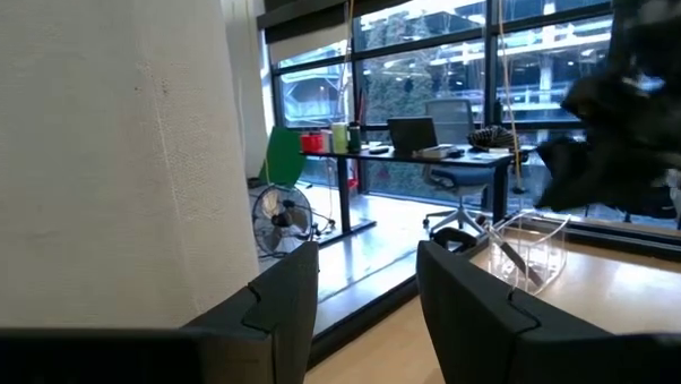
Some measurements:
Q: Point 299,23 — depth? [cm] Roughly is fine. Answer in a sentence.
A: Point 299,23 lies at roughly 367 cm from the camera.
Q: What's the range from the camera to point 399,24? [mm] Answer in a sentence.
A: Point 399,24 lies at roughly 3354 mm from the camera.
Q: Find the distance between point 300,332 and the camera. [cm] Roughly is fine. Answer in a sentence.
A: The range from the camera to point 300,332 is 8 cm.
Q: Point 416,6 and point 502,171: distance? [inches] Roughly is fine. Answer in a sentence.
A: The real-world distance between point 416,6 and point 502,171 is approximately 70 in.
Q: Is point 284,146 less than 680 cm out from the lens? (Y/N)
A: Y
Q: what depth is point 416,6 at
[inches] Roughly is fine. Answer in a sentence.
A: Point 416,6 is at a depth of 128 in.
